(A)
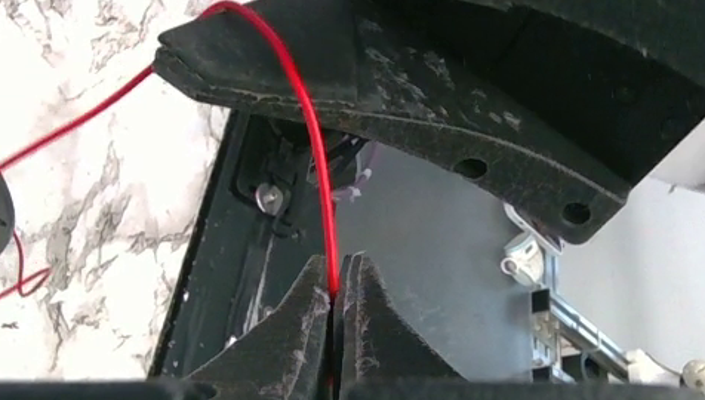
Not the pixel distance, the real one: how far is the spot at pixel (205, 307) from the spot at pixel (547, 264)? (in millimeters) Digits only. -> 575
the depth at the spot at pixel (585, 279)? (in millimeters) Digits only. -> 2569
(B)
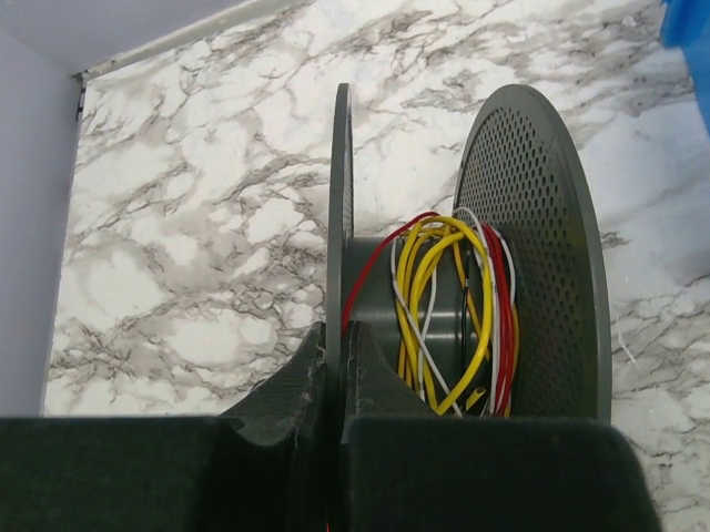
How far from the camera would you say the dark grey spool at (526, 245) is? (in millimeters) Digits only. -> 154
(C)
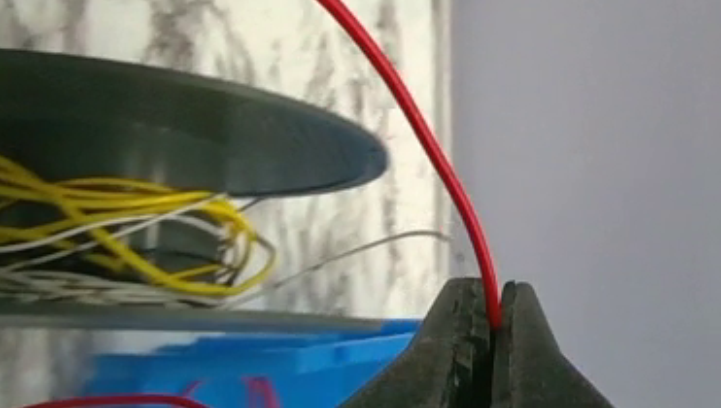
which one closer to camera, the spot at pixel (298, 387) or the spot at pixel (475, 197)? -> spot at pixel (298, 387)
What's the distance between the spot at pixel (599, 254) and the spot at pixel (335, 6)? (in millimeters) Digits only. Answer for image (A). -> 2630
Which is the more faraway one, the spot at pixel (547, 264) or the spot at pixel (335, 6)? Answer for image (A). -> spot at pixel (547, 264)
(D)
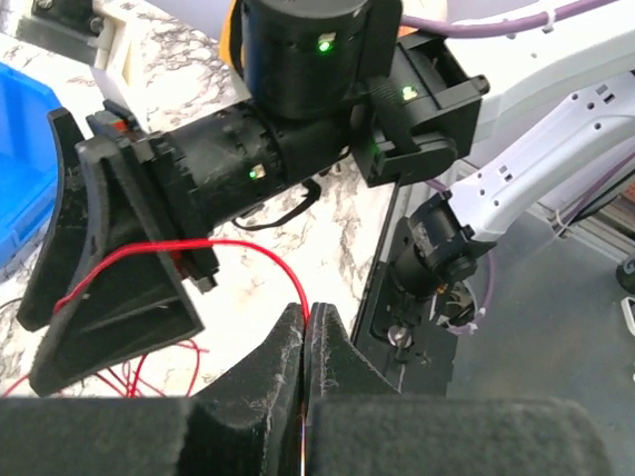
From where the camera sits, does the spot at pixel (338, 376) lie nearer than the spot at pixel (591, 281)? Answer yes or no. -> yes
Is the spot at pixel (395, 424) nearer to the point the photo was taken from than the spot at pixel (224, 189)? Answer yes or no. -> yes
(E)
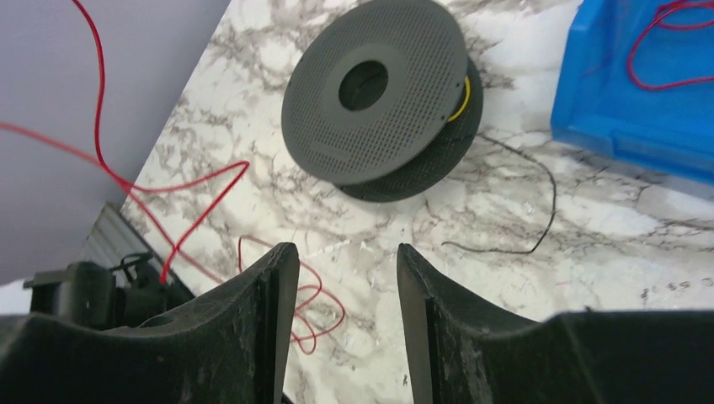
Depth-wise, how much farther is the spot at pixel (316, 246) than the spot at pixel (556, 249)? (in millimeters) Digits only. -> 120
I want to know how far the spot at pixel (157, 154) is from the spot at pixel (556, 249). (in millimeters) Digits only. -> 627
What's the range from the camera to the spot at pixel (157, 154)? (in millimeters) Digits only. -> 634
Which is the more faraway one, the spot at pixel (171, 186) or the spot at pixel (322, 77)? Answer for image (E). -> spot at pixel (171, 186)
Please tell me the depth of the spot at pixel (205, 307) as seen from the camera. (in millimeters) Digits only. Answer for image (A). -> 476
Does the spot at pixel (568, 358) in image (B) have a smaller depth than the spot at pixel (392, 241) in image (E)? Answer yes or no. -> yes
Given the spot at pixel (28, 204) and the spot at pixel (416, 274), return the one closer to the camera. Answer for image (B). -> spot at pixel (416, 274)
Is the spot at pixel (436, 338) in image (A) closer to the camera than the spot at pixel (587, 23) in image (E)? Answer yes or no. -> no
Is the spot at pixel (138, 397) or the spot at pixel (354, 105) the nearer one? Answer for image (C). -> spot at pixel (138, 397)
